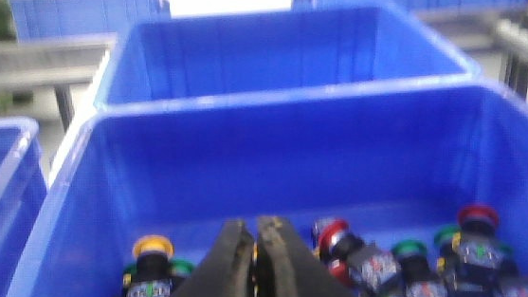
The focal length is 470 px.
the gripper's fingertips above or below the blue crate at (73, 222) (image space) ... below
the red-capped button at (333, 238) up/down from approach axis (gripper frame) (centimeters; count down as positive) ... 17.4
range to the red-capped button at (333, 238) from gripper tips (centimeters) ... 35.5
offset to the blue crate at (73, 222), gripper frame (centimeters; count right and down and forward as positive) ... -13.7, 11.5, 22.9
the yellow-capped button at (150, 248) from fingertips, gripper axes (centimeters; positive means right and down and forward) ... -9.3, 17.5, 28.6
